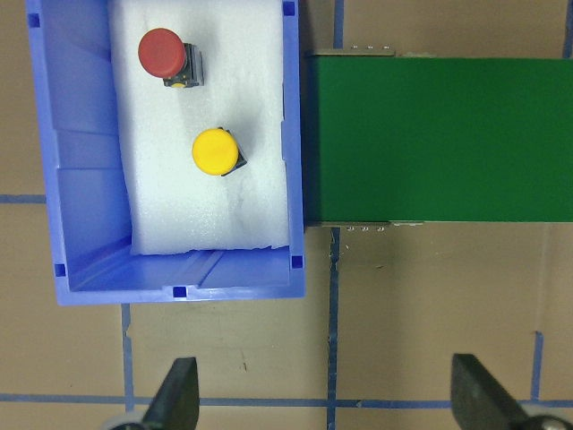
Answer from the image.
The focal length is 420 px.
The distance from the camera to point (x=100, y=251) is 0.385 meters.
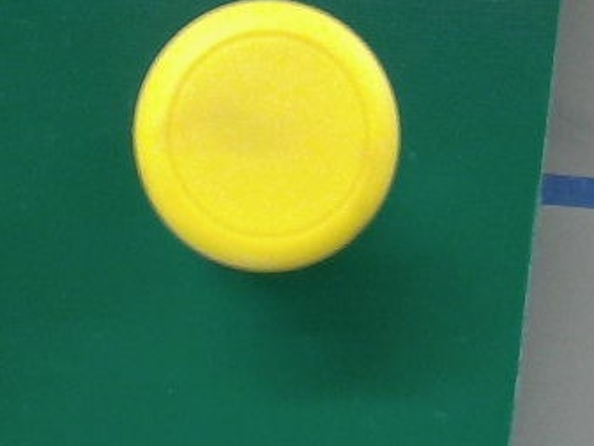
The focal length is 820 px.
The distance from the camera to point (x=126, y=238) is 0.189 meters.
